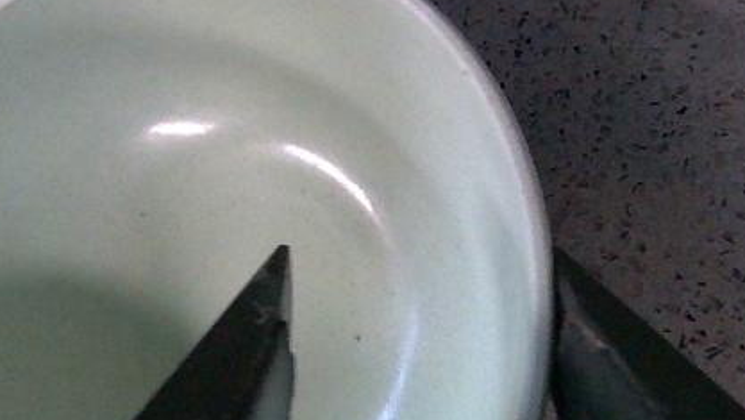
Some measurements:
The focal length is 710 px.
Depth to the green bowl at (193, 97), please. Tell me briefly.
Answer:
Close to 16.3 cm.
quick check: the green bowl left or right of the tool tip
Tell me briefly.
Answer:
Left.
